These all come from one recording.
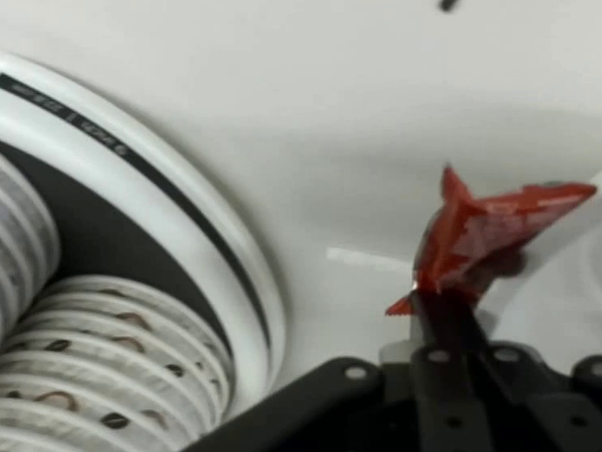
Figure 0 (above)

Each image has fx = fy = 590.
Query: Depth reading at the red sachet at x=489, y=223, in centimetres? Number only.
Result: 14.3
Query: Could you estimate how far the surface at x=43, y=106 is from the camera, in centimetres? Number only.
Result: 18.6
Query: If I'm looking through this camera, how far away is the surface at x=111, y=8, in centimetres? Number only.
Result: 18.7
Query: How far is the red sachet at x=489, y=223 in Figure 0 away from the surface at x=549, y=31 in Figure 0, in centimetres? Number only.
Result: 5.9
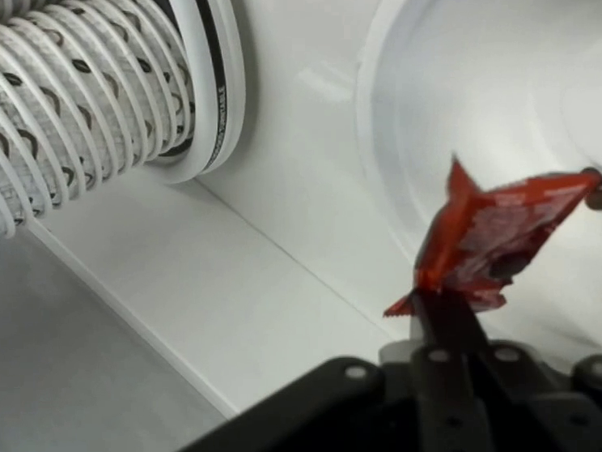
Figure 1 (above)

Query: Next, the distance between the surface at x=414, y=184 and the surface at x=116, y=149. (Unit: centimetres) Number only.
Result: 16.2
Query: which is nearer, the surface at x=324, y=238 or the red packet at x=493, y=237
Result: red packet at x=493, y=237
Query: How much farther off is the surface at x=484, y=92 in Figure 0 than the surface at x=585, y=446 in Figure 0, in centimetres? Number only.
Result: 8.9
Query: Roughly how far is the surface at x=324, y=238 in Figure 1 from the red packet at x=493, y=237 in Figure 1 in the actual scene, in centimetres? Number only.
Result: 23.0
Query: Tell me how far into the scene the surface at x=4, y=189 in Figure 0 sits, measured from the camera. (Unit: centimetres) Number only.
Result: 19.9
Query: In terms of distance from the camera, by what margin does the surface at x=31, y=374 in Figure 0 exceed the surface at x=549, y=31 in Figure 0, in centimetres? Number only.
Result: 4.1
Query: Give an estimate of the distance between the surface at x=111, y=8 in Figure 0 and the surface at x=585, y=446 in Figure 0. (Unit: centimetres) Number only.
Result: 17.3
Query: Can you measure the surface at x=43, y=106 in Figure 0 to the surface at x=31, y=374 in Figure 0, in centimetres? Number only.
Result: 8.7
